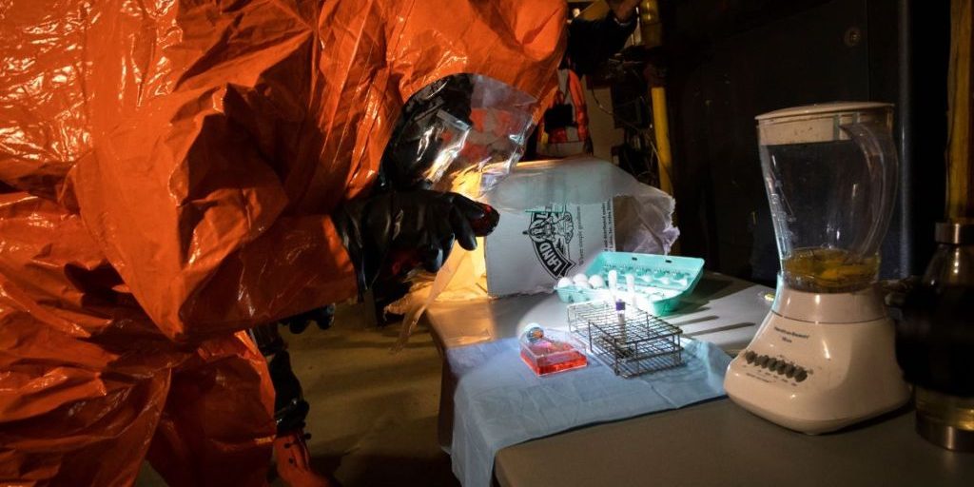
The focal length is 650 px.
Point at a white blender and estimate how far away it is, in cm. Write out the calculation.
Position in the image: (826, 273)
Edge pixels: (814, 431), (835, 104)
Size in the image = √((835 - 814)² + (431 - 104)²) = 328 px
Actual size ≈ 37.2 cm
Depth = focal length · actual size / size in the image = 650 · 37.2 / 328 = 73.7 cm
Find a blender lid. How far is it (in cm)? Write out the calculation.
Position in the image: (822, 109)
Edge pixels: (754, 118), (891, 104)
Size in the image = √((891 - 754)² + (118 - 104)²) = 138 px
Actual size ≈ 15.3 cm
Depth = focal length · actual size / size in the image = 650 · 15.3 / 138 = 72.1 cm
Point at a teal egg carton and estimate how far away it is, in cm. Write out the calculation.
Position in the image: (649, 280)
Edge pixels: (555, 287), (699, 278)
Size in the image = √((699 - 555)² + (287 - 278)²) = 144 px
Actual size ≈ 26.5 cm
Depth = focal length · actual size / size in the image = 650 · 26.5 / 144 = 119.6 cm
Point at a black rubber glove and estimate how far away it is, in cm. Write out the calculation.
Position in the image: (408, 231)
Edge pixels: (343, 241), (496, 215)
Size in the image = √((496 - 343)² + (241 - 215)²) = 155 px
Actual size ≈ 19.9 cm
Depth = focal length · actual size / size in the image = 650 · 19.9 / 155 = 83.5 cm
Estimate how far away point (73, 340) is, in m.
0.79
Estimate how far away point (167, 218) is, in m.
0.67
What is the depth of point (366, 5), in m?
0.84
